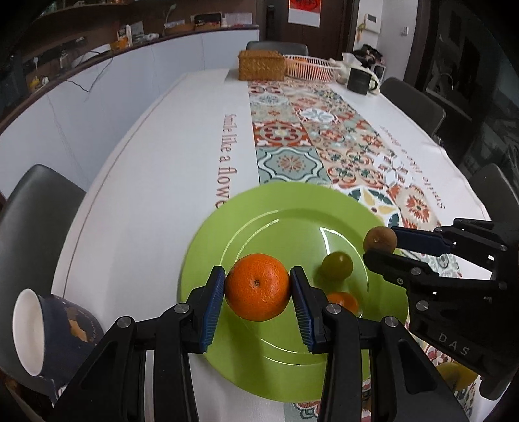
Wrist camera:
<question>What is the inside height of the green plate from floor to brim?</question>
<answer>~1.6 cm</answer>
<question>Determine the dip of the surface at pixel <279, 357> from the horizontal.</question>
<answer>~24°</answer>
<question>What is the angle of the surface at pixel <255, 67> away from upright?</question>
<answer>~1°</answer>
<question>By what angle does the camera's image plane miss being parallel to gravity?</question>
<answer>~52°</answer>
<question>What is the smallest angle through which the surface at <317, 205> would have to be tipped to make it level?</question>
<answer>~17°</answer>
